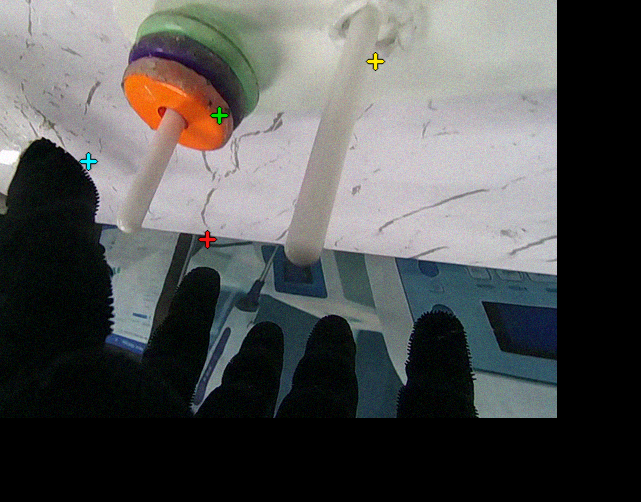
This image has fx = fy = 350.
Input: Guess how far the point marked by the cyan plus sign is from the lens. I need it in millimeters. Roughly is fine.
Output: 359 millimeters
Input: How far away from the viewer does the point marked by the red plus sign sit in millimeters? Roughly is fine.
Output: 727 millimeters
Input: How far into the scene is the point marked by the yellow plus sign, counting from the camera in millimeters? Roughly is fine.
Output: 143 millimeters
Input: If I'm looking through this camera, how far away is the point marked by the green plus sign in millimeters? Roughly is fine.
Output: 138 millimeters
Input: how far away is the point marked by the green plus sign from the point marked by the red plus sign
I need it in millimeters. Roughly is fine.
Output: 611 millimeters
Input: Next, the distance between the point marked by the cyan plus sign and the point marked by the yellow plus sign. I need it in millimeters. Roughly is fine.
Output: 327 millimeters
